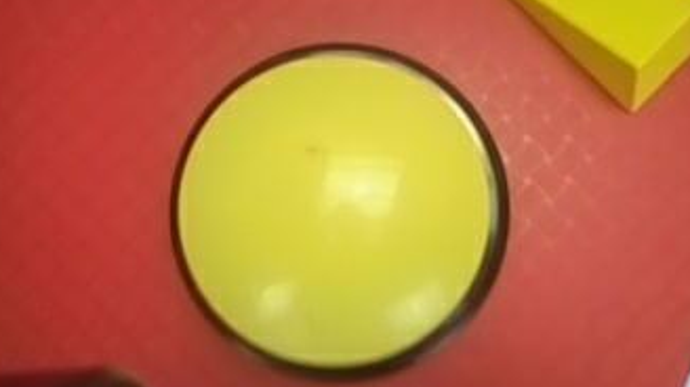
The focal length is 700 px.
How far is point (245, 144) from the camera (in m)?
0.16
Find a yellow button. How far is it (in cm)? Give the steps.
Position in the image: (339, 188)
Endpoints: (224, 95), (455, 325)
Apparent size = sqrt((455 - 224)^2 + (325 - 95)^2) = 326 px
Real size ≈ 7.5 cm
Depth = focal length * real size / apparent size = 700 * 7.5 / 326 = 16.1 cm
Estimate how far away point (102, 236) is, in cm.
18.6
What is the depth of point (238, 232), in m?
0.15
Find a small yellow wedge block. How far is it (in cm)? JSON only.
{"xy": [611, 3], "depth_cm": 18.2}
